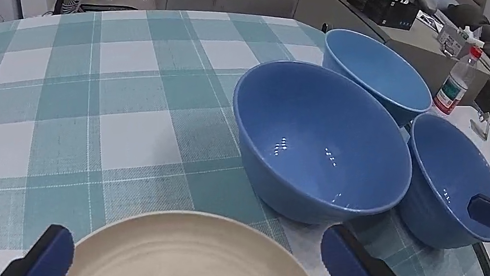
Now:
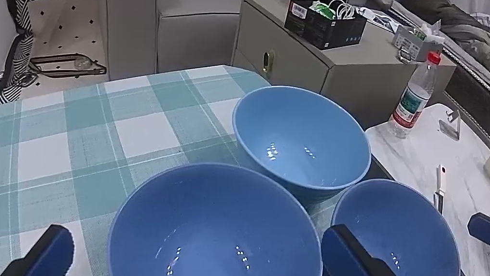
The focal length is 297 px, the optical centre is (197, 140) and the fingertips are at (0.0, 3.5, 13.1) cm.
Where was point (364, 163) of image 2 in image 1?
[426, 103]
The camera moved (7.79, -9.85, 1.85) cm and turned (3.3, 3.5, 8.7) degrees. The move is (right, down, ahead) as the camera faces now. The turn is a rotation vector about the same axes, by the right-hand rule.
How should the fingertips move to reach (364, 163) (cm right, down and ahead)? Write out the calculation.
In image 1: (426, 103)
Lens distortion: too large to triangulate
Depth by eye: about 29.5 cm
Right of the camera: about 18.7 cm
Down from the camera: about 2.6 cm
From the fingertips = (right, down, depth) - fingertips = (18.7, 2.6, 29.5) - (0.0, 3.5, 13.1) = (18.7, -0.9, 16.4) cm
Would the fingertips close on that exact spot? no
